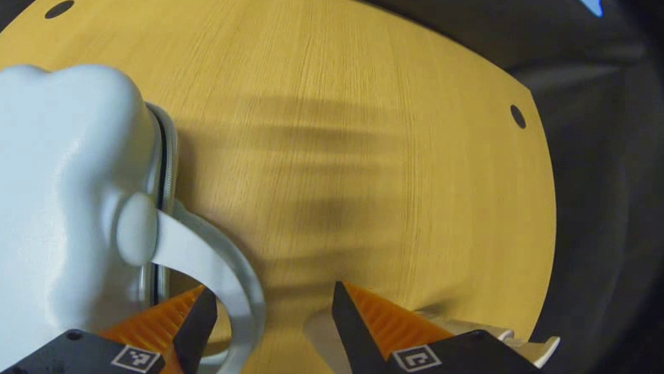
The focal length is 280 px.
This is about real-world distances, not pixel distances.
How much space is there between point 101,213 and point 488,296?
1.408 feet

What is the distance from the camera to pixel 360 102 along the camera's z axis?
0.291 meters

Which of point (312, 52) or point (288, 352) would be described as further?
point (312, 52)

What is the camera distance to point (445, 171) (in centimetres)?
31.5

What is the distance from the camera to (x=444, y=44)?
0.399 m

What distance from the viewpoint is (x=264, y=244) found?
21.8 cm

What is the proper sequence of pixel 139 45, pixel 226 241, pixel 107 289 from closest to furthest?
pixel 107 289
pixel 226 241
pixel 139 45

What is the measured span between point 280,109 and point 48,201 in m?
0.224

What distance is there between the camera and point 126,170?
0.090m

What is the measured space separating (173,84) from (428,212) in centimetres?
31.3

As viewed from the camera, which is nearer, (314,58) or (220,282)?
(220,282)

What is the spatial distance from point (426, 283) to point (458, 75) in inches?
14.18

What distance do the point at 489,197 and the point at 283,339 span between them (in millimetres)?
329

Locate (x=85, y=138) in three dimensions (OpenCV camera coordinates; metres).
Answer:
(-0.087, -0.020, 0.066)

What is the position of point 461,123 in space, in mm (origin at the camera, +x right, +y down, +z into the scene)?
(193, -99, 352)

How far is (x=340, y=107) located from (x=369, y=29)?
180 millimetres

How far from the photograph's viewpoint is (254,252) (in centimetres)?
21.4

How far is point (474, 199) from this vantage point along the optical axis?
0.328m

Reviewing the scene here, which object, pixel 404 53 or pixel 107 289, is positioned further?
pixel 404 53

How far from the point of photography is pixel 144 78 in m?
0.206

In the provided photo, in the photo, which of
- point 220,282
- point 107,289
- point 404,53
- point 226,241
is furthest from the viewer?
point 404,53

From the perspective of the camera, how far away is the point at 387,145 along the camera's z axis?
29.0 cm

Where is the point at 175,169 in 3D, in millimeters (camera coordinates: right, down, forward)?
(-92, -12, 141)
